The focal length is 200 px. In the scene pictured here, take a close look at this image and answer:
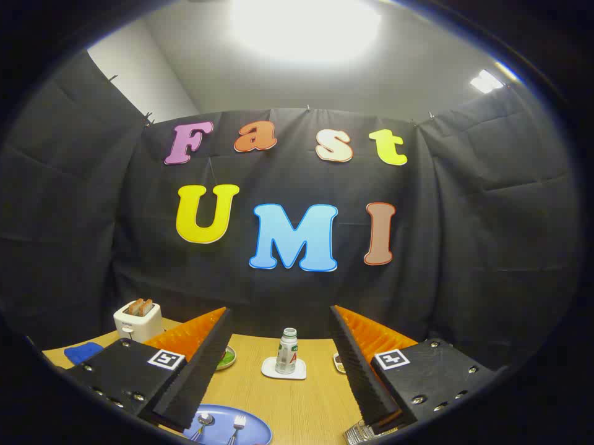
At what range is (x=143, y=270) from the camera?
0.769 m

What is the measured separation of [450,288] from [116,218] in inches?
68.43

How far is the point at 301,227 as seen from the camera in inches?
31.77

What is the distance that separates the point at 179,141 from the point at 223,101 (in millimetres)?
1512

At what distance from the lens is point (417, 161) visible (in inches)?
33.73

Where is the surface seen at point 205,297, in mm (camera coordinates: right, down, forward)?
(-389, 366, 746)

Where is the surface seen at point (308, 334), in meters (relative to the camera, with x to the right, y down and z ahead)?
(0.054, 0.522, 0.713)

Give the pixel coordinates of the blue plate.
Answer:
(255,426)

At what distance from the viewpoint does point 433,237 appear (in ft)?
2.459

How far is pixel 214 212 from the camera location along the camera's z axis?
82.9cm

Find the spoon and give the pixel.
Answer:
(203,421)

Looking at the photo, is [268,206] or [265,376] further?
[268,206]

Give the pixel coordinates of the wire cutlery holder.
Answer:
(359, 432)

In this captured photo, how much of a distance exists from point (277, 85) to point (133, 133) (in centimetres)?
152.1

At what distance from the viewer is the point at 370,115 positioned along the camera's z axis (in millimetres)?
958

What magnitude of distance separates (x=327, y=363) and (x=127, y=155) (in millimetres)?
1568

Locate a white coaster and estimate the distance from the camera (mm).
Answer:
[271,370], 451 mm

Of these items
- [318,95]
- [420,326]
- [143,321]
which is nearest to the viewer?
[143,321]

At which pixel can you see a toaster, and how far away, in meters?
(138, 319), 0.387 meters

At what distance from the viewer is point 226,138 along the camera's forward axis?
914mm

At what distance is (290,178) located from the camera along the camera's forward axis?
2.823 feet
